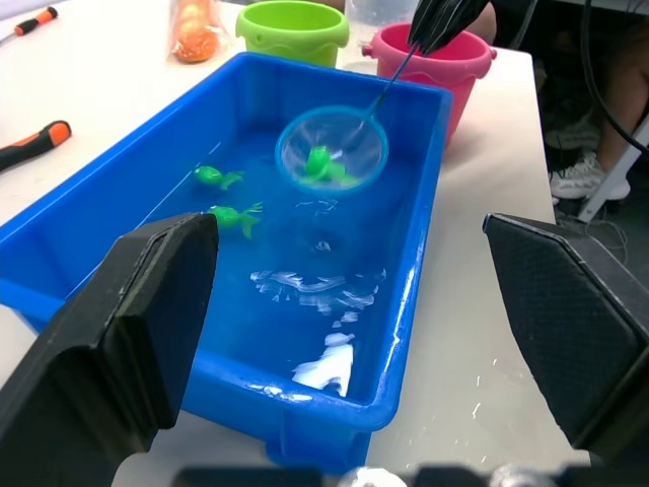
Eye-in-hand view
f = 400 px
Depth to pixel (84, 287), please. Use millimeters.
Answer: about 61 mm
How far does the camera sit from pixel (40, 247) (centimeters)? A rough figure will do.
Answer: about 19 cm
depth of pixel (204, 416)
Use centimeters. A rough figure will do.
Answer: about 19 cm
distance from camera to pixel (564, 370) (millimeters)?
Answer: about 69 mm
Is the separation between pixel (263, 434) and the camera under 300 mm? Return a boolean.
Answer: true
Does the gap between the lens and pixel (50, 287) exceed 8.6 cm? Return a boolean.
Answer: true
